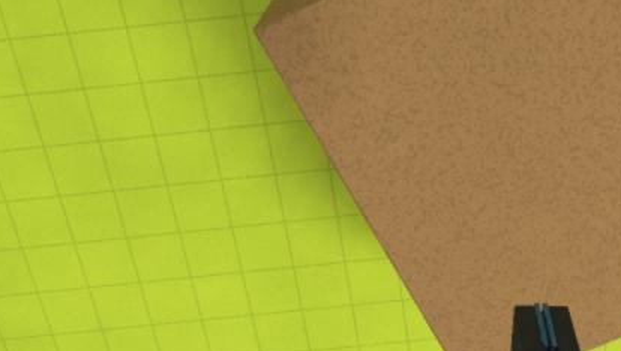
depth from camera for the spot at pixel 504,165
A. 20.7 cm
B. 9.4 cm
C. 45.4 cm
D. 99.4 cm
A

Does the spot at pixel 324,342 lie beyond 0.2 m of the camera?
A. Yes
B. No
A

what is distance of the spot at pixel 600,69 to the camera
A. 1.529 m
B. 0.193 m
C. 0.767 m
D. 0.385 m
B

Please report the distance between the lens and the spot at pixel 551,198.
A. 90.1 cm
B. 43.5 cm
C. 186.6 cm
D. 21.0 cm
D

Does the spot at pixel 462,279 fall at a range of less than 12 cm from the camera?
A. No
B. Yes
A

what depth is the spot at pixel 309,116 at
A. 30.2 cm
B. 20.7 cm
B

